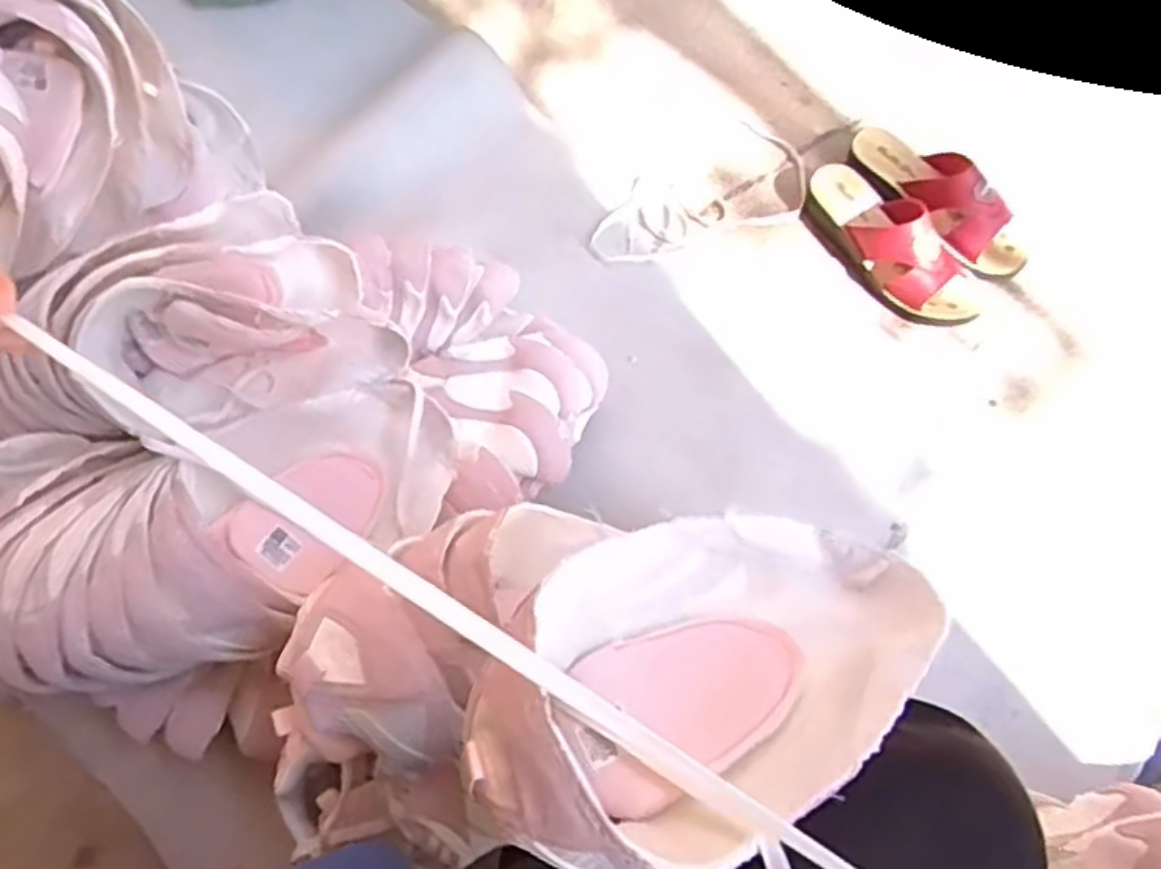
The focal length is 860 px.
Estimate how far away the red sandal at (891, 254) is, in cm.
90.5
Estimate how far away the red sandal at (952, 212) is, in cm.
92.9
